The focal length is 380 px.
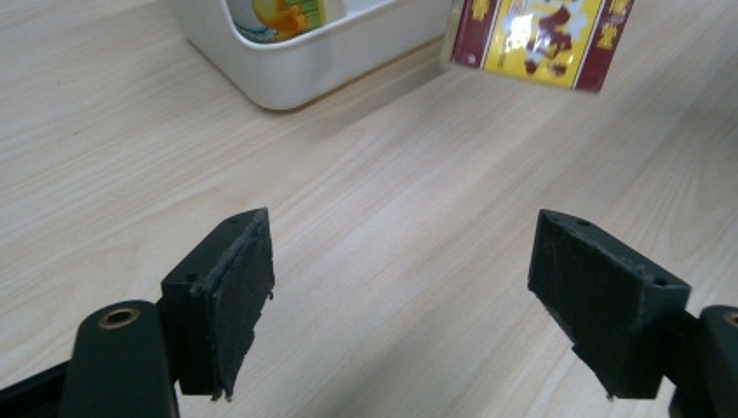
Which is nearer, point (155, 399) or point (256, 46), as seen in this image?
point (155, 399)

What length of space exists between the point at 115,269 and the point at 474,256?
166 millimetres

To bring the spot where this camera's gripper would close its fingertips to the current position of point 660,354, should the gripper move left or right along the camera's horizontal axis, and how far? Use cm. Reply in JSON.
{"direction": "right", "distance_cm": 4.5}

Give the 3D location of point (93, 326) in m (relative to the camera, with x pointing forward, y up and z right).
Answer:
(0.061, -0.019, -0.045)

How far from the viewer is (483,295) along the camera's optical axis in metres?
0.17

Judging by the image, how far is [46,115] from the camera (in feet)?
0.73

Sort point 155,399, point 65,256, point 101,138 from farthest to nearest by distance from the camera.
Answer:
point 101,138
point 65,256
point 155,399

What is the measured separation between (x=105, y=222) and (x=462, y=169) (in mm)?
186

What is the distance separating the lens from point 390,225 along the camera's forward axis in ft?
0.62

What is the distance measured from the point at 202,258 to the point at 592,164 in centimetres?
22.2

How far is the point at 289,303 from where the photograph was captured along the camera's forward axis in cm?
16.5

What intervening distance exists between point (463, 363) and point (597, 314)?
8.8 cm

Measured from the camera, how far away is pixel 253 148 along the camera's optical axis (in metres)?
0.21

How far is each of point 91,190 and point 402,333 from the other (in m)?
0.17

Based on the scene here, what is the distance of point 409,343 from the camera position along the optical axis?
0.16m

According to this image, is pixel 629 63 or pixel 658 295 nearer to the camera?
pixel 658 295

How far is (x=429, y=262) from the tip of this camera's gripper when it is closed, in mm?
71

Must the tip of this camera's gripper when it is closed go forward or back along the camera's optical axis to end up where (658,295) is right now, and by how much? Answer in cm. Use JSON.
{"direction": "back", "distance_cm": 4.7}

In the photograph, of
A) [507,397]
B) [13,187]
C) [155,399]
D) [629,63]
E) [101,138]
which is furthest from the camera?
[629,63]

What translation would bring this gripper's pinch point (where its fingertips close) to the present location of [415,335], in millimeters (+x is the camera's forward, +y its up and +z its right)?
(47, -46, 10)

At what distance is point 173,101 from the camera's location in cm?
23.4

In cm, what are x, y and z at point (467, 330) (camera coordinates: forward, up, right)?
(16.2, -5.2, 4.2)

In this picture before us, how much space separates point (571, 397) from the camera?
149 millimetres

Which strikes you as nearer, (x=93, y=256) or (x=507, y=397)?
(x=507, y=397)

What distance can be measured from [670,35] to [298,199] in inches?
12.99

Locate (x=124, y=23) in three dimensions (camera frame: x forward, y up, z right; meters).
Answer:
(0.280, 0.139, -0.183)

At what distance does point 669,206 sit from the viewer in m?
0.20
